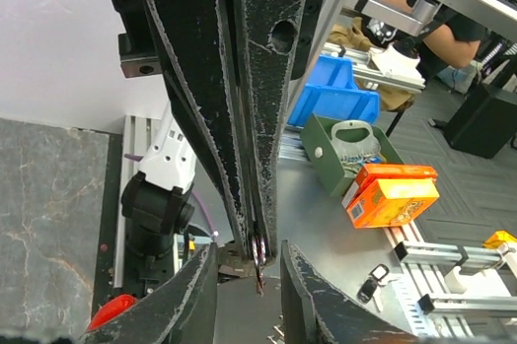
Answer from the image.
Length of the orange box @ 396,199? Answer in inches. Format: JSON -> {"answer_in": 6.1}
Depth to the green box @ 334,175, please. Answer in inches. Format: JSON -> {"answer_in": 32.7}
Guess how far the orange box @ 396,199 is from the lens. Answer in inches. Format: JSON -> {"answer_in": 29.7}
